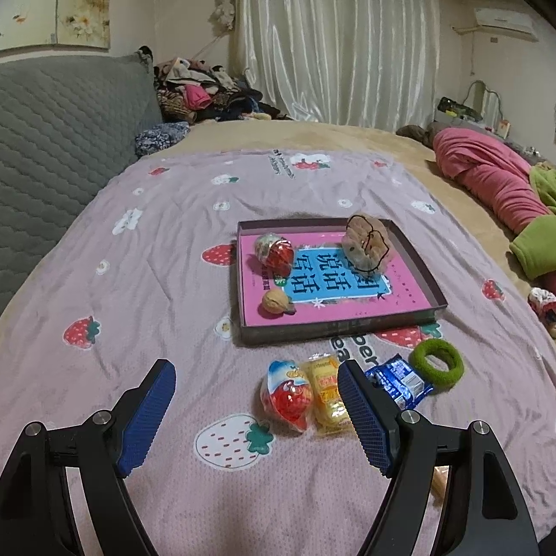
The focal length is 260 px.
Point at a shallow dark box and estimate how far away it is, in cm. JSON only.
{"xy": [425, 280], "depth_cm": 37.6}
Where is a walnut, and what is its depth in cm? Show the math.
Pixel: (274, 303)
Edge pixels: (266, 291), (285, 314)
Span in pixels = sqrt((285 - 266)^2 + (314 - 291)^2) = 30 px
Real span ≈ 3.9 cm
Depth = focal length * real span / span in pixels = 260 * 3.9 / 30 = 33.8 cm
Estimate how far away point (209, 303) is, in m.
0.366
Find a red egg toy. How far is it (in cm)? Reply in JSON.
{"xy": [273, 252], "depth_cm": 38.2}
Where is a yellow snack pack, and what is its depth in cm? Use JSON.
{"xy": [326, 396], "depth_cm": 24.4}
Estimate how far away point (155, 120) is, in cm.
119.9
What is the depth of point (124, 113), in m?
0.862
